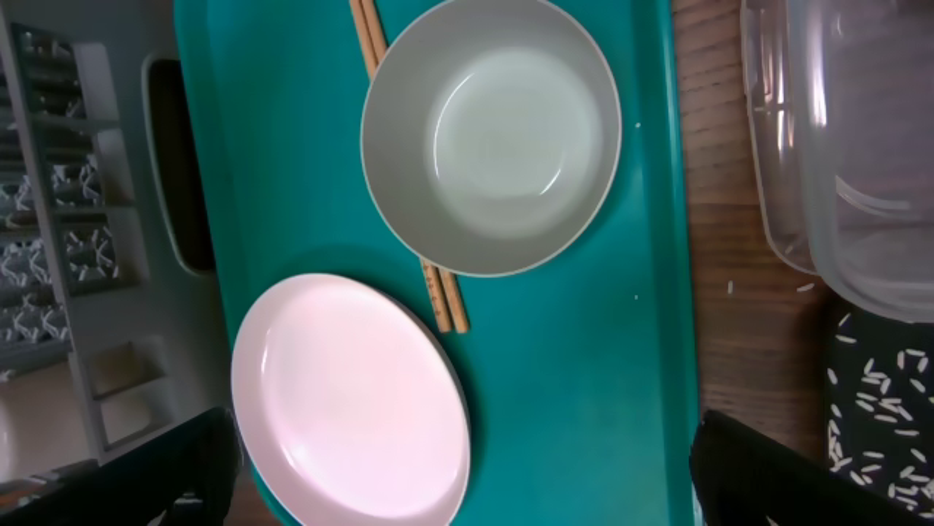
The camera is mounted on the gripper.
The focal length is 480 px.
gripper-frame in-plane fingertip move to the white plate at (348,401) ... Left 0.08 m, down 0.15 m
